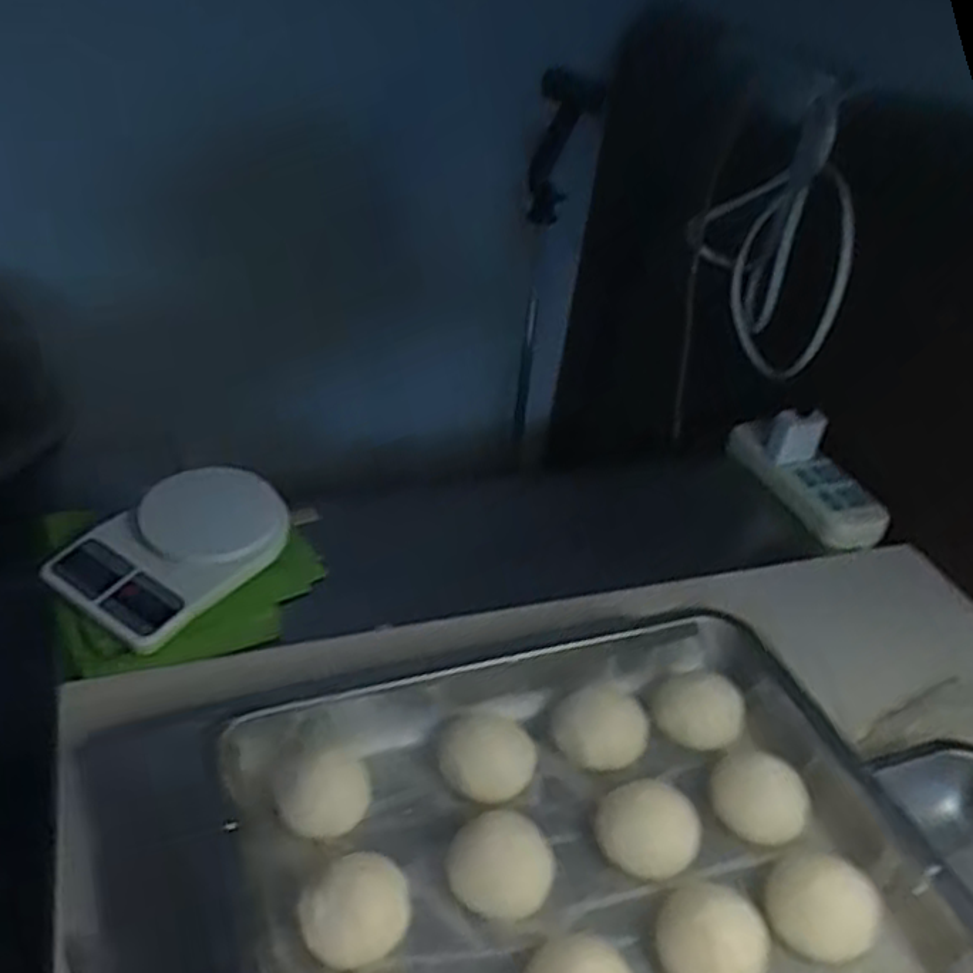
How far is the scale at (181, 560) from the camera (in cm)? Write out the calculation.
Edges: (86, 615), (266, 481)
Physical size ≈ 19.6 cm
Size in pixels = √((266 − 86)² + (615 − 481)²) = 224 px
Focal length ≈ 960 px
Depth = focal length × physical size ÷ size in pixels = 960 × 19.6 ÷ 224 = 84.0 cm
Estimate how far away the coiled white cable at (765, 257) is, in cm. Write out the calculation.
Edges: (809, 102), (809, 364)
Physical size ≈ 29.0 cm
Size in pixels = 364 − 102 = 262 px
Depth = focal length × physical size ÷ size in pixels = 960 × 29.0 ÷ 262 = 106.3 cm
